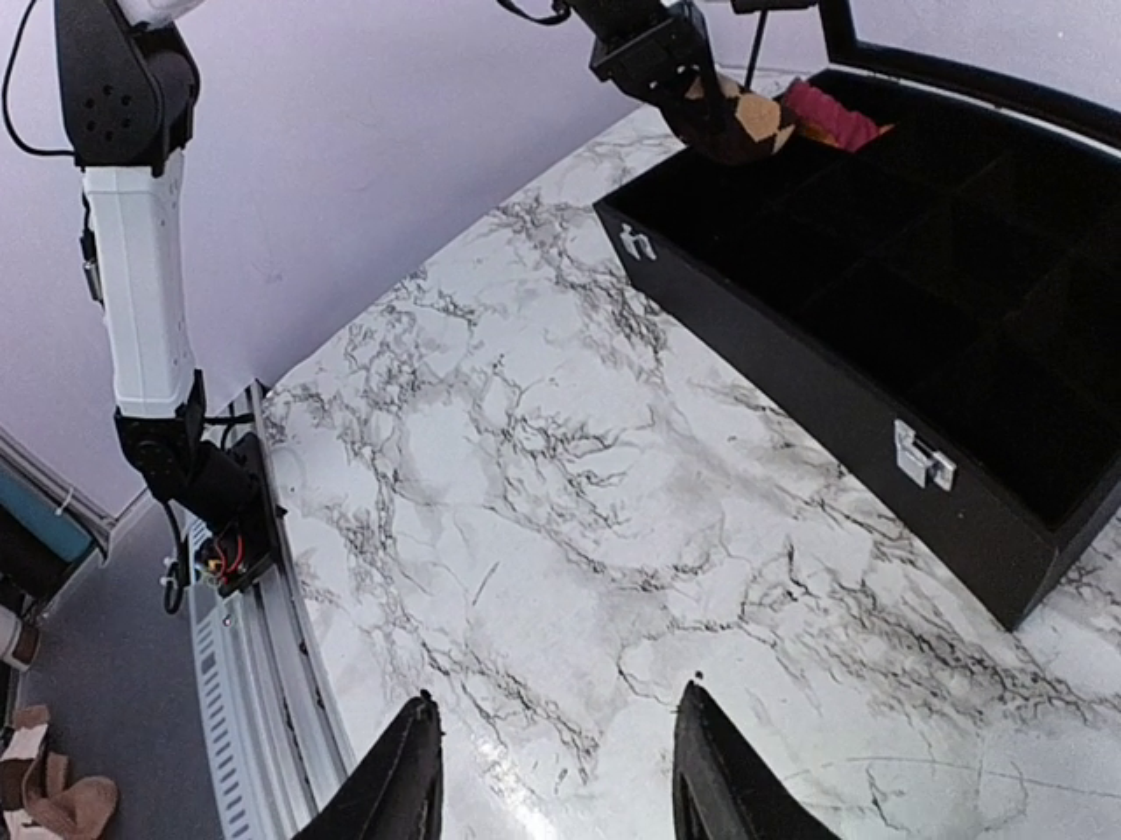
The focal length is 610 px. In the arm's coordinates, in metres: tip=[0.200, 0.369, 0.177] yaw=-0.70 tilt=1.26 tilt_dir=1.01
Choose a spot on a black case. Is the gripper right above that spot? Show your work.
Black case: at (913, 289)
Spot straight below the gripper: (725, 807)
Gap right in the picture ≈ 0.151 m
Gap up in the picture ≈ 0.194 m
Picture right, in the arm's axes = (cos(yaw), sin(yaw)) = (cos(-0.70), sin(-0.70)) = (0.765, -0.644)
Picture up, in the arm's axes = (-sin(yaw), cos(yaw)) = (0.644, 0.765)
Move = gap right × picture right + gap up × picture up = 0.151 × (0.765, -0.644) + 0.194 × (0.644, 0.765) = (0.240, 0.051) m
Goal = tip + move = (0.200, 0.369) + (0.240, 0.051) = (0.440, 0.420) m
Distance to move = √(0.240² + 0.051²) = 0.245 m
Lined up (within 0.02 m)? 0.245 ≥ 0.02, so no
